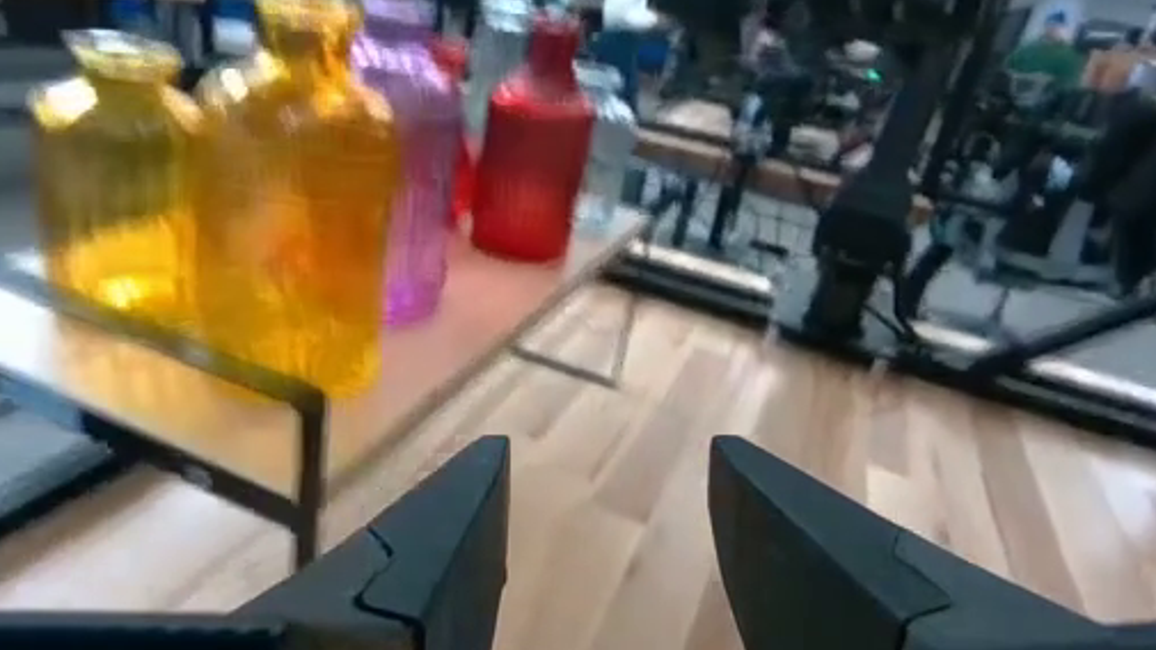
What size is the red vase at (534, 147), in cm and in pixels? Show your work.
Physical size ≈ 12.3 cm
Endpoints: (512, 257), (561, 21)
Apparent size = sqrt((561 - 512)^2 + (257 - 21)^2) = 241 px
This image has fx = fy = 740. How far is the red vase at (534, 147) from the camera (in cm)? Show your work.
Distance from the camera = focal length * physical size / apparent size = 740 * 12.3 / 241 = 37.8 cm
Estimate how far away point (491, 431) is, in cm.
52.5
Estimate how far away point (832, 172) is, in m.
1.800
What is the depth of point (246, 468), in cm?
21.8
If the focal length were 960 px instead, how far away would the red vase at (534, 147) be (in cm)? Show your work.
Distance from the camera = focal length * physical size / apparent size = 960 * 12.3 / 241 = 49.0 cm
